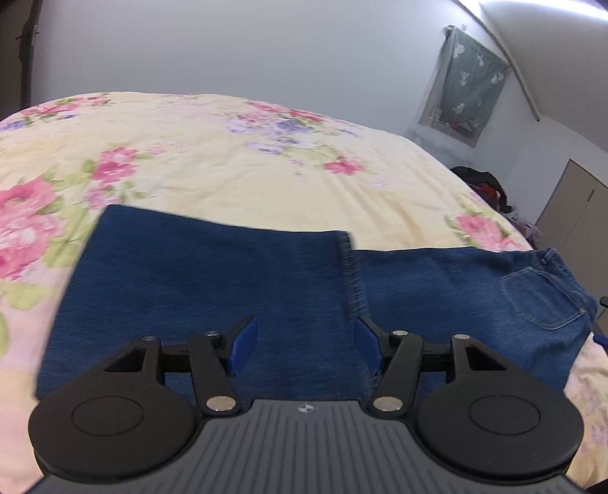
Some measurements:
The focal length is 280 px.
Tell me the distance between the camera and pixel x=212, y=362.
Along the camera's viewing axis, pixel x=212, y=362 is 81 mm out.

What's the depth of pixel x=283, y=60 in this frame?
The camera's distance to pixel x=283, y=60 comes out to 1681 mm.

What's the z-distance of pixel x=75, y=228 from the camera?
Pixel x=75, y=228 appears at a camera distance of 234 mm.

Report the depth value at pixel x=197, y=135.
The camera sees pixel x=197, y=135 at a depth of 513 mm.

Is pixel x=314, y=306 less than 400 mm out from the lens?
yes

